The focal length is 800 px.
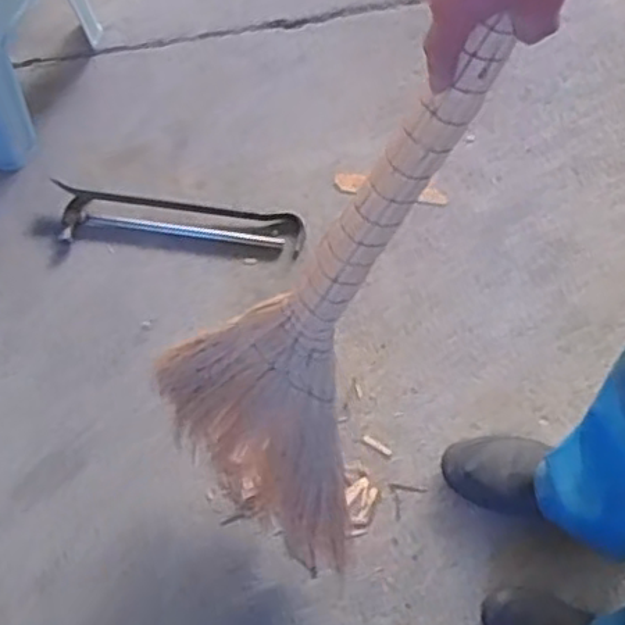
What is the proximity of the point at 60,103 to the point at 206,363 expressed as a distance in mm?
648

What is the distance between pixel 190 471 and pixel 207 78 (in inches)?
27.66

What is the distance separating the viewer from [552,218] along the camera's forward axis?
1348 mm

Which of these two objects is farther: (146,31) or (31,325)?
(146,31)

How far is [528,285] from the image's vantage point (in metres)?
1.295

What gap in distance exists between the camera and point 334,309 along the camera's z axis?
0.785m

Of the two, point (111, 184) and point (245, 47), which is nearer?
point (111, 184)

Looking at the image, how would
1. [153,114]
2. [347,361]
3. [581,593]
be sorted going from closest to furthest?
[581,593]
[347,361]
[153,114]

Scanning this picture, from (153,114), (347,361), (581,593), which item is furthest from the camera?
(153,114)

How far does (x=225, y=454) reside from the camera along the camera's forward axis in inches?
43.51

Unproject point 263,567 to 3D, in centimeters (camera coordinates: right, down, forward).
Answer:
(-6.8, 34.0, 110.8)

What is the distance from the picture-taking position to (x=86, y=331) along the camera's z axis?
3.994 feet

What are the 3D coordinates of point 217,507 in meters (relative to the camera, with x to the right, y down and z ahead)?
(-0.133, 0.269, 1.132)

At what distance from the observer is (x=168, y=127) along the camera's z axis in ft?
4.464

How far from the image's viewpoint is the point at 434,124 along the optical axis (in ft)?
1.928

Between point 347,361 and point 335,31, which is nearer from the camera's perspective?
point 347,361

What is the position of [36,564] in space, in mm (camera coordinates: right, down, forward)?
(-372, 338, 1088)

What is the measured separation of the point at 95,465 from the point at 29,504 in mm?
101

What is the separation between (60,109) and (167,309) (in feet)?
1.353

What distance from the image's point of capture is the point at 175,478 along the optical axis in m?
1.143

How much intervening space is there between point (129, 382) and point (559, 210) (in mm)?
748

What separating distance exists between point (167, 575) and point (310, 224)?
0.578 meters

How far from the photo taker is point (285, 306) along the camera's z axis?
824 mm
